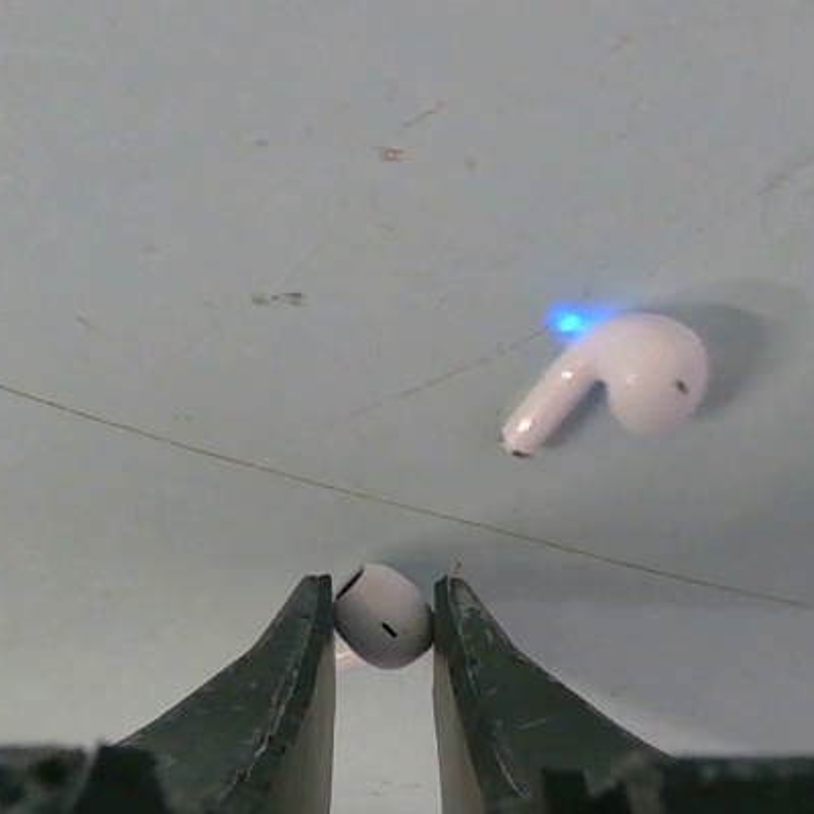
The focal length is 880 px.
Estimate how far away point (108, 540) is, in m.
0.16
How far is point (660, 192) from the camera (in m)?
0.12
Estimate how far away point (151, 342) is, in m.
0.14
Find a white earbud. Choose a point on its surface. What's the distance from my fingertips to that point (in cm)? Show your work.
Where the fingertips would meet: at (386, 593), depth ≈ 14.9 cm
White earbud: at (637, 355), depth ≈ 11.9 cm
Ahead = object depth - fingertip depth = 11.9 - 14.9 = -3.0 cm
Right of the fingertips ≈ 3.4 cm
Down from the fingertips ≈ -3.6 cm
Total distance = √(ahead² + right² + down²) = √((-3.0)² + 3.4² + (-3.6)²) = 5.8 cm
